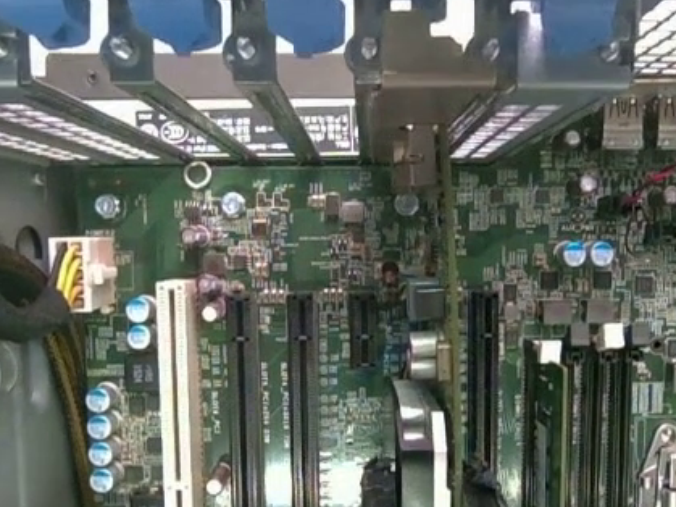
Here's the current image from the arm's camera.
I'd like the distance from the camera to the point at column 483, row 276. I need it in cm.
about 21.5 cm
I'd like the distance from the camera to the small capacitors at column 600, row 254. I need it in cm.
about 20.4 cm
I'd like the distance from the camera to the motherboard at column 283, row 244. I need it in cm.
about 21.8 cm
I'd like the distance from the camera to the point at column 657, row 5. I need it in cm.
about 12.3 cm
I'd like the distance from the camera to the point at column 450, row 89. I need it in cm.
about 11.1 cm
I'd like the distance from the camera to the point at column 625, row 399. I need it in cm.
about 20.9 cm
